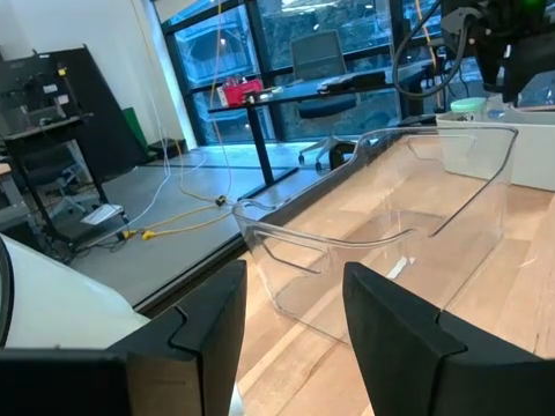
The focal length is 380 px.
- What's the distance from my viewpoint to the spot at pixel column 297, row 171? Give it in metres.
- about 3.486m
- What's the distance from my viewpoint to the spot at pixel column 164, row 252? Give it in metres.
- about 2.621m
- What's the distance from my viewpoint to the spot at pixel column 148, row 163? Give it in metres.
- about 5.120m
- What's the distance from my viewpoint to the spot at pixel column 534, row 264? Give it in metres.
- about 0.348m
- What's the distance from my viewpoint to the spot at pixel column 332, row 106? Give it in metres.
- about 2.885m
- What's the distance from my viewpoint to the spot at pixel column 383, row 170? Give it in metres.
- about 0.659m
